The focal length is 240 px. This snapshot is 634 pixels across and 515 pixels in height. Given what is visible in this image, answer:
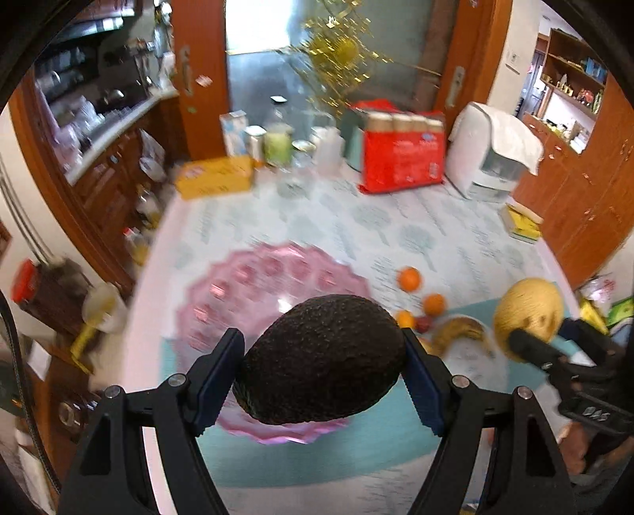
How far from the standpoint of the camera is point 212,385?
0.073 metres

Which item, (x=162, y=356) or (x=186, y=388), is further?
(x=162, y=356)

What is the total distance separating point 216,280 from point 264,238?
0.517 ft

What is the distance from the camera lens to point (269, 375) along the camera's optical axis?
0.084 metres

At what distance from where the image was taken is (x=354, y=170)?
649mm

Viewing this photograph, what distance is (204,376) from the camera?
2.88 inches

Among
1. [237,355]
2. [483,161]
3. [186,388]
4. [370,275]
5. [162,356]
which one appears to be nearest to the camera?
[186,388]

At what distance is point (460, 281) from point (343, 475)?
16.77 inches

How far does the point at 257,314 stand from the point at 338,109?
0.579 metres

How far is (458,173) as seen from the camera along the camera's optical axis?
2.001 feet

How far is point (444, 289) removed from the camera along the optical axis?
43.7 cm

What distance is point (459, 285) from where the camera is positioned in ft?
1.459

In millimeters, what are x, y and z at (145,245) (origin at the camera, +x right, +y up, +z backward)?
(-1004, 142, -1182)

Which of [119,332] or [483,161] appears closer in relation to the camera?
[483,161]

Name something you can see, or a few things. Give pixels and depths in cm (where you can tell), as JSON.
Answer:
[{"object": "pear", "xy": [529, 317]}, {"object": "pink scalloped plate", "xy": [238, 285], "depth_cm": 36.4}]

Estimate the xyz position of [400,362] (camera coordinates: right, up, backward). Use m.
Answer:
(0.035, -0.039, -0.093)

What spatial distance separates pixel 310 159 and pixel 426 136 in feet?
1.046

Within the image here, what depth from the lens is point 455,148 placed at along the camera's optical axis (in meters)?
0.584
